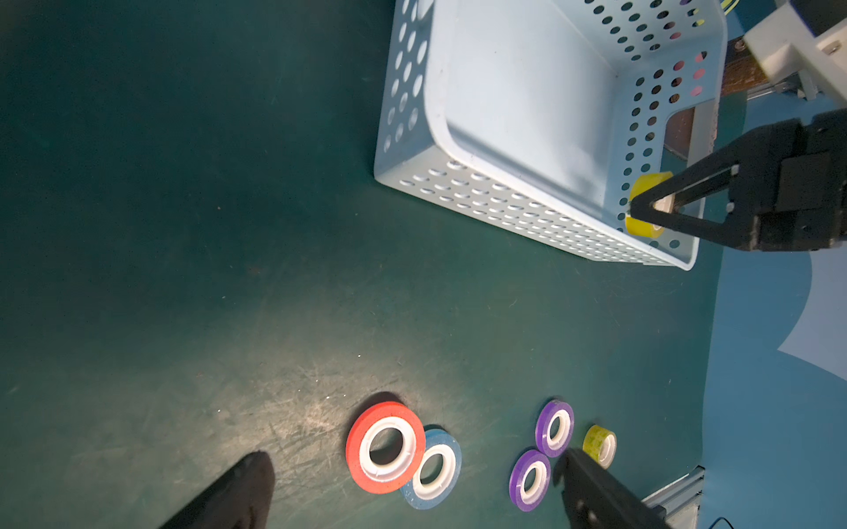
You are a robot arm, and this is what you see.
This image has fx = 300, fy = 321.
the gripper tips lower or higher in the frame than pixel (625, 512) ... higher
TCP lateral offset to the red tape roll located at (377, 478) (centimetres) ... 3 left
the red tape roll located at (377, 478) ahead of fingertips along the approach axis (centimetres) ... 6
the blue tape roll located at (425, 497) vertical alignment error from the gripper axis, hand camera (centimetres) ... 15 down
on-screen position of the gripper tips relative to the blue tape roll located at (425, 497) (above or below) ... above
